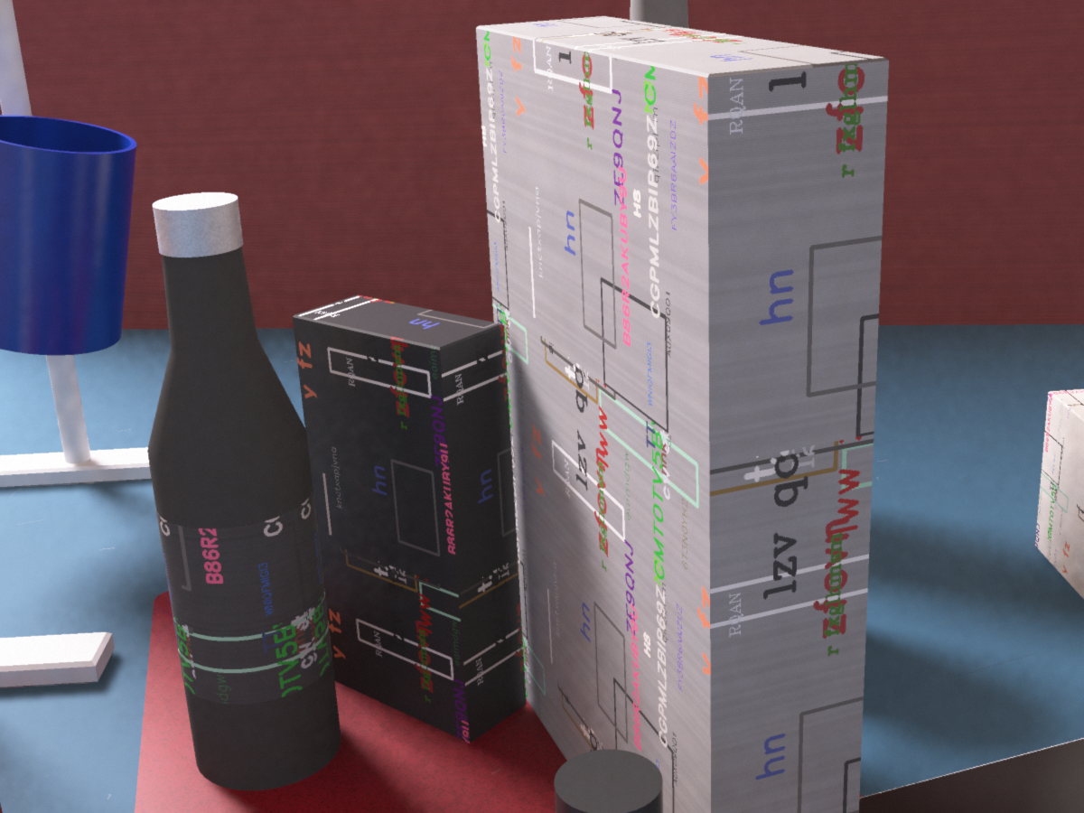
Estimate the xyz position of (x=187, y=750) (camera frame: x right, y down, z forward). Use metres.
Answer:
(-0.149, 0.144, 0.573)

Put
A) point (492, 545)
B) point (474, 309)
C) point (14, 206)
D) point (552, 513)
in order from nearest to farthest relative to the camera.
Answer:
1. point (552, 513)
2. point (492, 545)
3. point (14, 206)
4. point (474, 309)

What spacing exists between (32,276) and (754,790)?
477mm

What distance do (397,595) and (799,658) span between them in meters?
0.210

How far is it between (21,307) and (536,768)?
0.373 meters

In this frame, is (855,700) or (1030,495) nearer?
(855,700)

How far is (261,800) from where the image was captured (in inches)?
21.18

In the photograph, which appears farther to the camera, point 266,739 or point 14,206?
point 14,206

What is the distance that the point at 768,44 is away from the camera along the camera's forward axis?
15.74 inches

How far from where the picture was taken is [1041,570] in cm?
69.2

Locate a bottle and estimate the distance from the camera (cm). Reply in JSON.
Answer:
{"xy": [237, 519], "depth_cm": 50.4}

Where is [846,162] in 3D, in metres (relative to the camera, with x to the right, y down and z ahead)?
(0.081, -0.065, 0.362)

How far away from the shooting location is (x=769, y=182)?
355mm

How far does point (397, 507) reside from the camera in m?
0.552

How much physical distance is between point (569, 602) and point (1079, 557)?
0.290 m

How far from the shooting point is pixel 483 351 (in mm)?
527

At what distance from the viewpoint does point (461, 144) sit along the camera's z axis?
1.086m

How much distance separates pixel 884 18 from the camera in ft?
3.316
